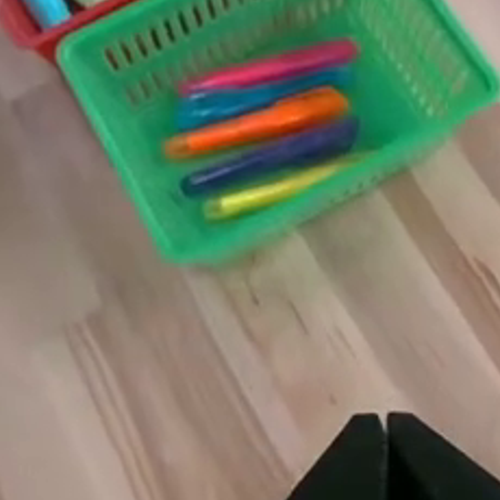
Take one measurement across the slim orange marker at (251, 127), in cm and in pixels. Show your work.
Physical size: about 8.7 cm
Edge pixels: (169, 155), (344, 97)
Size in pixels = sqrt((344 - 169)^2 + (155 - 97)^2) = 184 px
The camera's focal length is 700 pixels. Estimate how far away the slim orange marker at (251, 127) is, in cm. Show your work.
Depth = focal length * physical size / size in pixels = 700 * 8.7 / 184 = 33.1 cm
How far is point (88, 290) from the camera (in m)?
0.324
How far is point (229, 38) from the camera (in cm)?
33.0
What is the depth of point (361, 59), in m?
0.347
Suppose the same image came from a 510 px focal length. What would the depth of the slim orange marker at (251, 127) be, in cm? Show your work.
Depth = focal length * physical size / size in pixels = 510 * 8.7 / 184 = 24.1 cm
